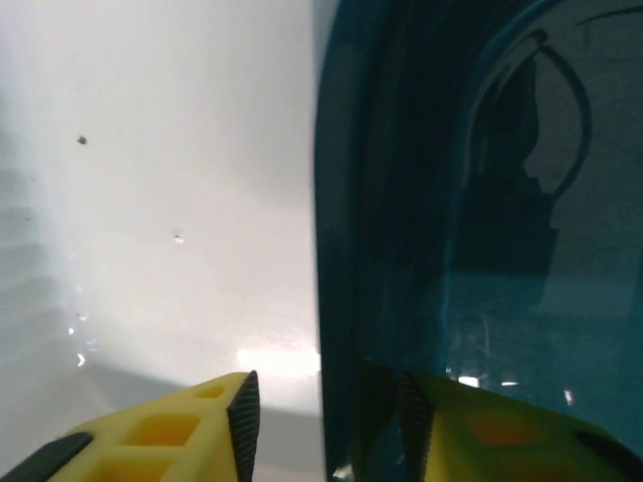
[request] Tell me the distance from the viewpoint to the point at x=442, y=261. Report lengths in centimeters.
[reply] 11.1 cm
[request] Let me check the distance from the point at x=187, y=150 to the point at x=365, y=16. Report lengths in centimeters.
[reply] 6.9 cm
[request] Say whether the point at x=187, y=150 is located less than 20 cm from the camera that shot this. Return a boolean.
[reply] True
